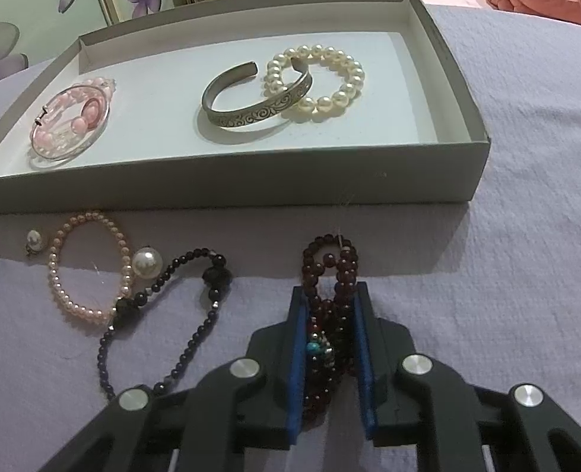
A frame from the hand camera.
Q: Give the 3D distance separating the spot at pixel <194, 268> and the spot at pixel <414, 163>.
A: About 9.5 cm apart.
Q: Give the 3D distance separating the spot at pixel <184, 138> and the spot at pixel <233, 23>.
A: About 14.0 cm apart.
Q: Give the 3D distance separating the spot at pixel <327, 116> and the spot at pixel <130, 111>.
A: About 14.0 cm apart.
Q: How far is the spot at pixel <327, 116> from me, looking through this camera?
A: I'd say 18.8 cm.
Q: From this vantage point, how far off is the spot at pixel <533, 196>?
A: Somewhere near 13.8 cm.
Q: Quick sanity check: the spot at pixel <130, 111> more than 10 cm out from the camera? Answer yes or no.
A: yes
